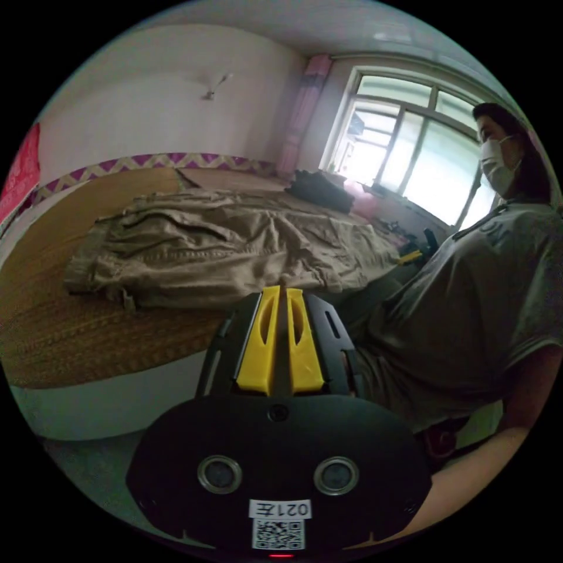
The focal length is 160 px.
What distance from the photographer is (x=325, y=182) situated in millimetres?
881

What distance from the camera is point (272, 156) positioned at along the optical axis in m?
2.028

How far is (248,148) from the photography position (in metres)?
1.760

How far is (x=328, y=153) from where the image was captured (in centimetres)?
170.7

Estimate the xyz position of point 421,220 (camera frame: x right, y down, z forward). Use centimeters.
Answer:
(135.9, -64.9, 123.1)

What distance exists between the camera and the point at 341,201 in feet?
3.132

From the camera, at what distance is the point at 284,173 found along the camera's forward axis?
81.78 inches

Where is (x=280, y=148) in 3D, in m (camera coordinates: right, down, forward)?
(-0.074, -2.063, 1.995)

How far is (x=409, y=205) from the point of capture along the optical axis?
1.287m

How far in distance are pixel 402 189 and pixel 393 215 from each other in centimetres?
37.7

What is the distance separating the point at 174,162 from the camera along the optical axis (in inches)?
51.35

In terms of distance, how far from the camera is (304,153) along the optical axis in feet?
6.124

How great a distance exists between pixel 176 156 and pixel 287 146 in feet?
4.764

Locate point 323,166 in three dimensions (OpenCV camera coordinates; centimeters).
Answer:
(50.8, -157.3, 182.1)
